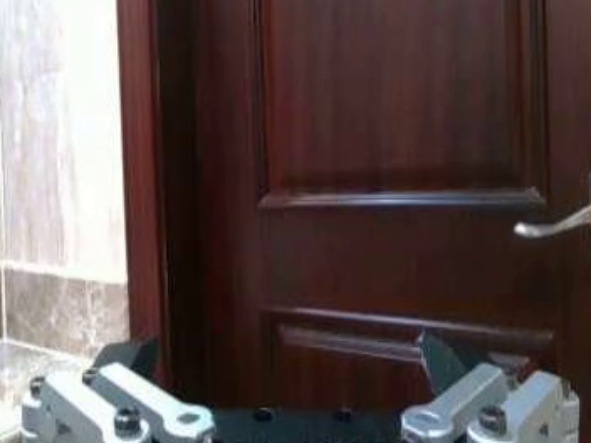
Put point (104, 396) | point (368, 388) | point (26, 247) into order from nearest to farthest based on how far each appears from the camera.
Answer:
1. point (104, 396)
2. point (368, 388)
3. point (26, 247)

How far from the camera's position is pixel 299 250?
896mm

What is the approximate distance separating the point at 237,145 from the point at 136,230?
0.203m

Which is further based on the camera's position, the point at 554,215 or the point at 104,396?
the point at 554,215

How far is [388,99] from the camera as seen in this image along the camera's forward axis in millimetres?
806

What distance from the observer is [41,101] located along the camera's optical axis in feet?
3.429

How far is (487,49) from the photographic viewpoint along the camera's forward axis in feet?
2.410

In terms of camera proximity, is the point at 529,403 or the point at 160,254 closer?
the point at 529,403

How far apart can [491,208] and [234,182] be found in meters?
0.422

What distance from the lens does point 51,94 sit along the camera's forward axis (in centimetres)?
103.1

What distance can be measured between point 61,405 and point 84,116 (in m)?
0.928

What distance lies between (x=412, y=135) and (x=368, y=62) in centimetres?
10.6

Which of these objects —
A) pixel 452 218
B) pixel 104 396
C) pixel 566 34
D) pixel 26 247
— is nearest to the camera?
pixel 104 396

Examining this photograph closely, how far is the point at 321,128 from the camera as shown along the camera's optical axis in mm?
863

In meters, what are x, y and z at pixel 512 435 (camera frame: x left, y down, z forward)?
(-0.053, 0.039, 0.139)

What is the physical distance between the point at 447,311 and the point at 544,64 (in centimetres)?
27.8

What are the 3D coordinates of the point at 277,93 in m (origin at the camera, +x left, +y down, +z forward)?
(0.031, -0.161, 0.895)

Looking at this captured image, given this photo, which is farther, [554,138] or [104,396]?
[554,138]

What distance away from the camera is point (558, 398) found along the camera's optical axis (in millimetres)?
161

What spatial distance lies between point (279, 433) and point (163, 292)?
2.638ft

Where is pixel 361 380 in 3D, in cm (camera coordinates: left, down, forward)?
(-9.9, 18.0, 85.7)

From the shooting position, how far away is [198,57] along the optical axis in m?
0.964

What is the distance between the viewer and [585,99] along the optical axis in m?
0.681
